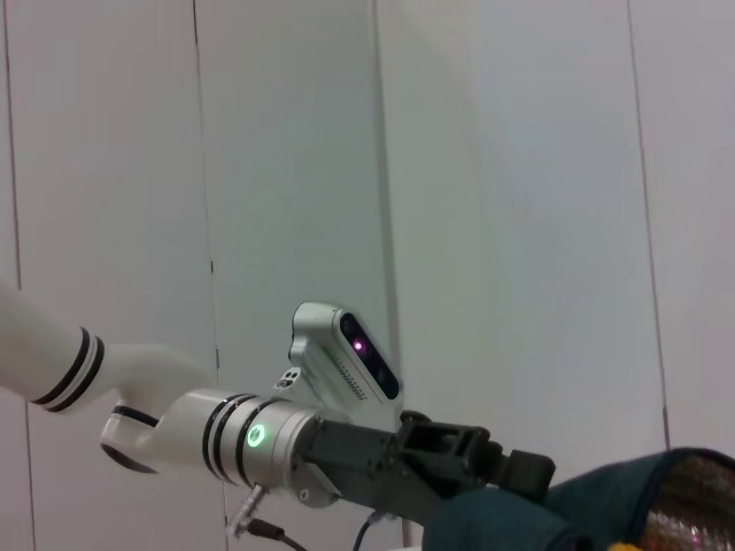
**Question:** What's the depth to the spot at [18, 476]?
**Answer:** Roughly 134 centimeters from the viewpoint.

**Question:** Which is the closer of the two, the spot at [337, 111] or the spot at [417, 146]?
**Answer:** The spot at [417, 146], I think.

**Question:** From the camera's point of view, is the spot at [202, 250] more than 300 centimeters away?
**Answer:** no

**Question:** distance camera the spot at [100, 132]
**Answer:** Depth: 143 centimeters.

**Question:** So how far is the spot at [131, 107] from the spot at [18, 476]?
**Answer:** Approximately 76 centimeters.

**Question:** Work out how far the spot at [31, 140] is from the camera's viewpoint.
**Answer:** About 141 centimeters from the camera.

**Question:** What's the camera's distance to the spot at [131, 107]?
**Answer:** Its depth is about 144 centimeters.

